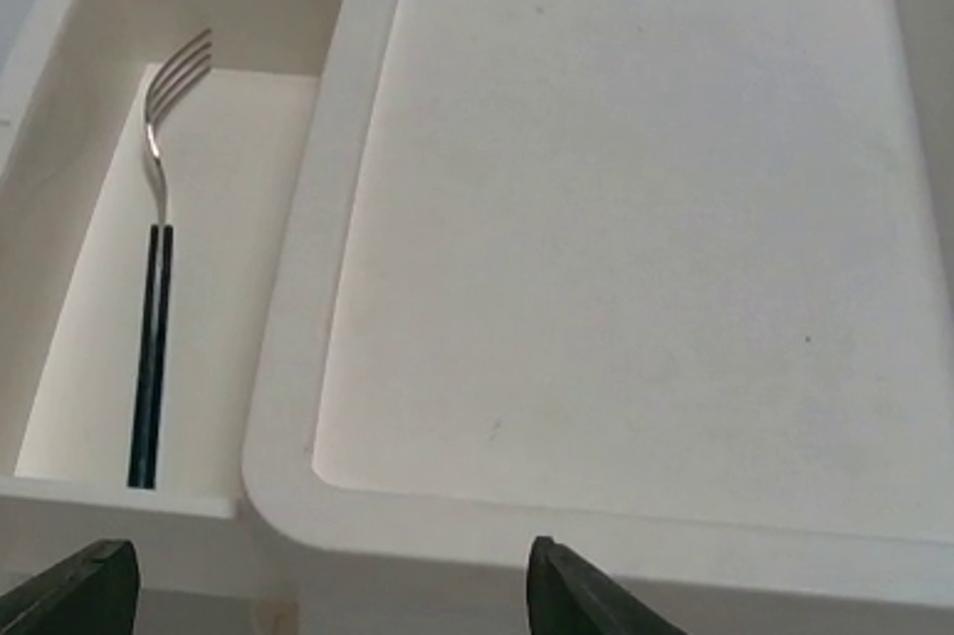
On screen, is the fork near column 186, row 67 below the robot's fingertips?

no

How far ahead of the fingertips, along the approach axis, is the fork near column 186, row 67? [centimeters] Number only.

28.7

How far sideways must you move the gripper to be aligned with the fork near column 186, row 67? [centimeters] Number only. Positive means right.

-7.0

